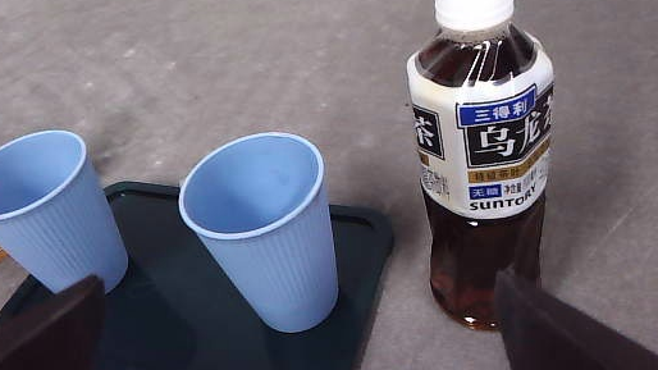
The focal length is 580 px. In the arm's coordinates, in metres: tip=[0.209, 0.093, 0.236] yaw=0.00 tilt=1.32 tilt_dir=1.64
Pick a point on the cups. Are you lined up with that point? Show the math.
Cups: pixel (40, 208)
Where the gripper would land, going straight down: below the picture
Error right in the picture ≈ -0.185 m
Error up in the picture ≈ 0.177 m
Picture right, in the arm's axes = (cos(yaw), sin(yaw)) = (cos(0.00), sin(0.00)) = (1.000, 0.000)
Picture up, in the arm's axes = (-sin(yaw), cos(yaw)) = (0.000, 1.000)
Move = error right × picture right + error up × picture up = -0.185 × (1.000, 0.000) + 0.177 × (0.000, 1.000) = (-0.185, 0.177) m
Target = tip + move = (0.209, 0.093) + (-0.185, 0.177) = (0.024, 0.270) m
Length of the move = √((-0.185)² + 0.177²) = 0.256 m
Lined up (within 0.02 m)? 0.256 ≥ 0.02, so no
